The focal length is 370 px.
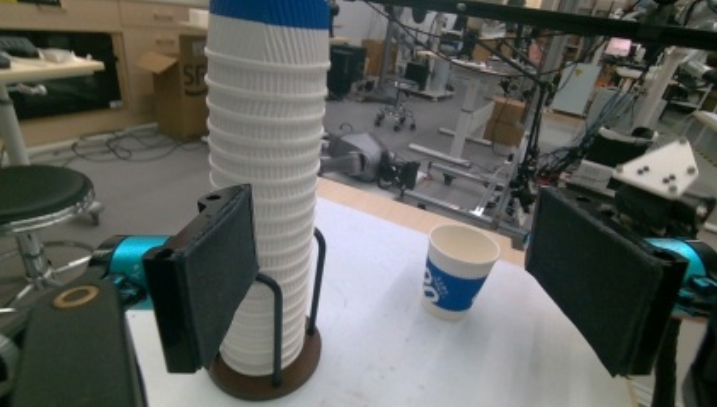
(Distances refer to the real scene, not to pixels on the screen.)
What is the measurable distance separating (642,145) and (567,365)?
261.1 centimetres

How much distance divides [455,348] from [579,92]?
5386 mm

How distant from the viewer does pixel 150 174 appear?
1.97 metres

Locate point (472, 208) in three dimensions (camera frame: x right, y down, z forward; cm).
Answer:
(65.3, 2.9, 211.3)

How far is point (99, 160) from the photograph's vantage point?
2.03 meters

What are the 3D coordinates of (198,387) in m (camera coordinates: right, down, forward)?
(-0.138, 0.159, 0.318)

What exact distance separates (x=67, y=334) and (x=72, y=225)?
6.005 feet

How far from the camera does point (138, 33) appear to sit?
2356 mm

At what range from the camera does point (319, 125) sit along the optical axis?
0.25 metres

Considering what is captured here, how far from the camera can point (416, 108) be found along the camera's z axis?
13.768ft

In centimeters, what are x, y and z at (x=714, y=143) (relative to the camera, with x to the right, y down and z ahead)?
(306.2, -51.3, 314.7)

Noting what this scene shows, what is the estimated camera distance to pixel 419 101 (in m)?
4.59

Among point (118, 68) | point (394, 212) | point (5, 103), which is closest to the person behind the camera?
point (394, 212)

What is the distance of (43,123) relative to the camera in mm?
2067

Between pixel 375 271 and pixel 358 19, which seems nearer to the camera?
pixel 375 271

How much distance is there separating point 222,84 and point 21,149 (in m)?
1.79

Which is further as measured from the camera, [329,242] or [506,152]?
[506,152]

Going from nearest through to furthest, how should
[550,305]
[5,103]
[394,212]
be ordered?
[550,305], [394,212], [5,103]

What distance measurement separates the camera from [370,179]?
2.11 metres

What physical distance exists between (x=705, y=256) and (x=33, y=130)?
107.91 inches

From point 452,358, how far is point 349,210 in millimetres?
312

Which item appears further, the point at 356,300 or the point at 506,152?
the point at 506,152

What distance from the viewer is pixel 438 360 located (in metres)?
0.38
